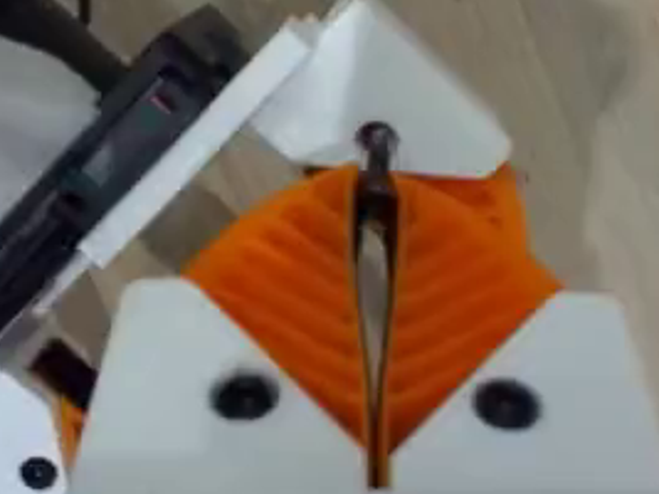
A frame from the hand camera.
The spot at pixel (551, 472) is 302 millimetres above the table.
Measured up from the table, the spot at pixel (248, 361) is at 283 millimetres.
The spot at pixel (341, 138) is 177 millimetres above the table.
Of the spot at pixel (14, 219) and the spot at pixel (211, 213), the spot at pixel (14, 219) is higher.
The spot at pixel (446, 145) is 175 millimetres above the table.
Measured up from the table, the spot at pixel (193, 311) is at 272 millimetres.
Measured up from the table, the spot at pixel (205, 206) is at 0 millimetres.
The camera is 381 millimetres above the table.
